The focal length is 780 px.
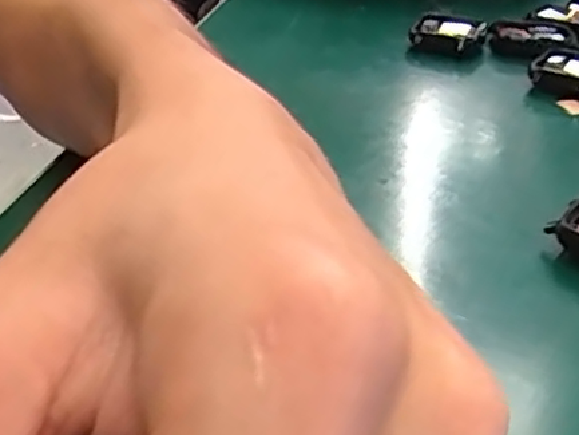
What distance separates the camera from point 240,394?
78 millimetres

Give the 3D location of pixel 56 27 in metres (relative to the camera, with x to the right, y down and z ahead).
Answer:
(-0.074, -0.061, 0.254)

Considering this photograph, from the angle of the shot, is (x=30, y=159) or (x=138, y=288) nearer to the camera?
(x=138, y=288)

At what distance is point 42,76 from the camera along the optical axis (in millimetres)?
261

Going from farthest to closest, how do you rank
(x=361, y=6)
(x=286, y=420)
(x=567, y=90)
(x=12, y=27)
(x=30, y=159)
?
(x=30, y=159), (x=361, y=6), (x=567, y=90), (x=12, y=27), (x=286, y=420)

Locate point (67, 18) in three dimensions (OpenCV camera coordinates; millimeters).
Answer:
(-69, -63, 248)

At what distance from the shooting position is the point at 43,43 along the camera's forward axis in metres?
0.26

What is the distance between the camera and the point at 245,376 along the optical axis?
0.08 m

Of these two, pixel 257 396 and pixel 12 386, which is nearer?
pixel 257 396

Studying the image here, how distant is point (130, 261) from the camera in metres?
0.11

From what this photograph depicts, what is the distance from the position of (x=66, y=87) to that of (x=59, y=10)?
0.112ft

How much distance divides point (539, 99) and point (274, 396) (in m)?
0.31

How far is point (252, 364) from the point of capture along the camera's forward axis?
78 mm

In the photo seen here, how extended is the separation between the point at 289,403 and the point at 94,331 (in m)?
0.04

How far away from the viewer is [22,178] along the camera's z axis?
194.6 centimetres

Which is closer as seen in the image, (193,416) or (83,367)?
(193,416)

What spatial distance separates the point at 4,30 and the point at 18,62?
2.1cm

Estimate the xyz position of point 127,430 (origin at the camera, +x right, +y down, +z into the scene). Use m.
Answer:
(-0.021, 0.027, 0.101)

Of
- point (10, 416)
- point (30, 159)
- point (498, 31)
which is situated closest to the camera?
point (10, 416)

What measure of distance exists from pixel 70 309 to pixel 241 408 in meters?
0.04

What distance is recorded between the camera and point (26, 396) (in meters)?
0.10

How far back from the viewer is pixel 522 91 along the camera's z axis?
0.36m

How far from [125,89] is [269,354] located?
11.8cm
